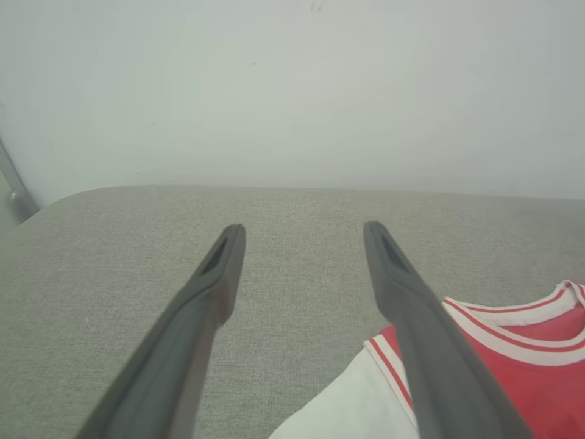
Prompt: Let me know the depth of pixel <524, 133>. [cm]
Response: 56.8 centimeters

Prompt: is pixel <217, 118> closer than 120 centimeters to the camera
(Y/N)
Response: Y

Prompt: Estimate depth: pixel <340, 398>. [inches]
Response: 8.3 inches

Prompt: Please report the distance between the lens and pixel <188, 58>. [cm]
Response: 54.0 centimeters

